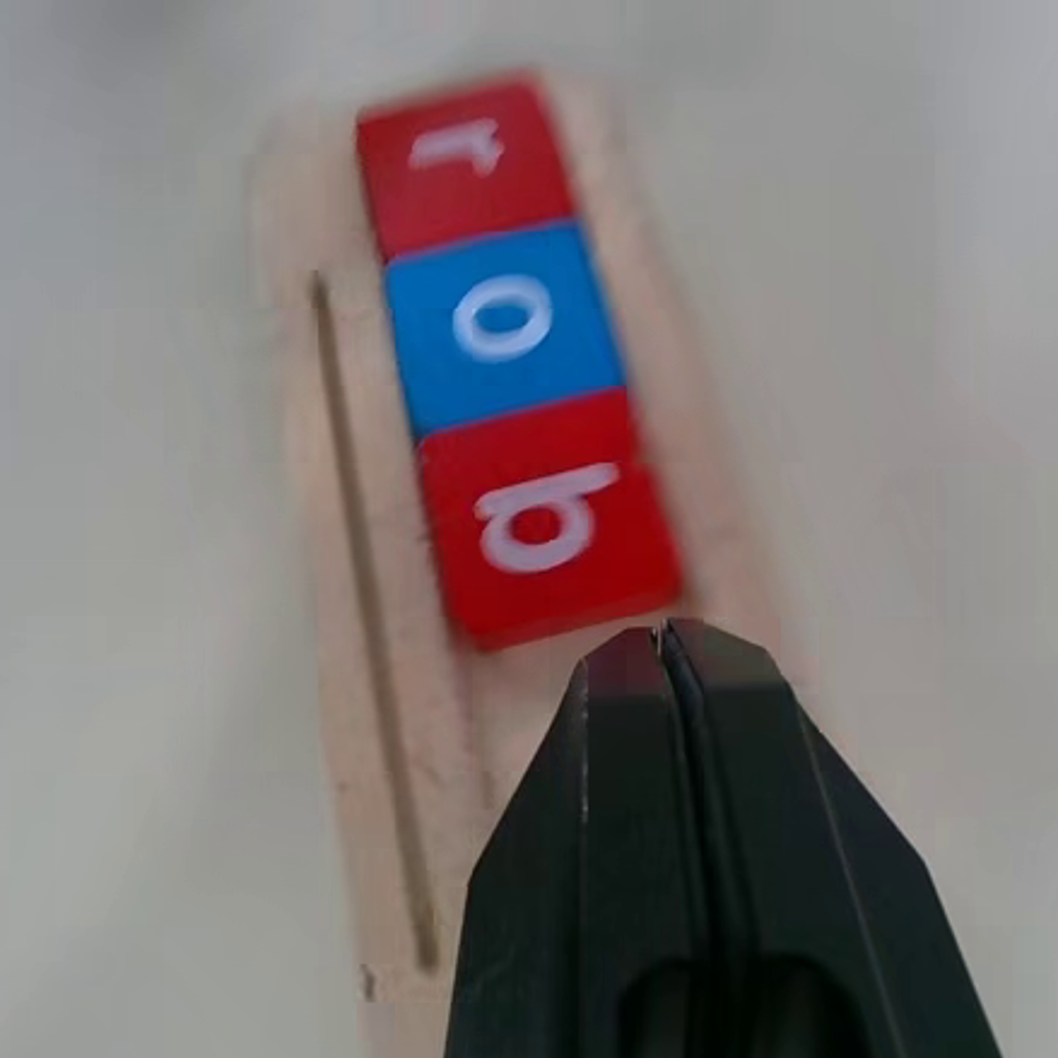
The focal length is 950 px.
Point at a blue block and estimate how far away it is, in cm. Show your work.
Location: (500, 326)
Opposite edges: (397, 351), (600, 299)
Size in pixels = sqrt((600 - 397)^2 + (351 - 299)^2) = 210 px
Actual size ≈ 2.9 cm
Depth = focal length * actual size / size in pixels = 950 * 2.9 / 210 = 13.1 cm
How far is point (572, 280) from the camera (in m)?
0.135
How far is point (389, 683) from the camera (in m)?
0.118
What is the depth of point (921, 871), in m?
0.064
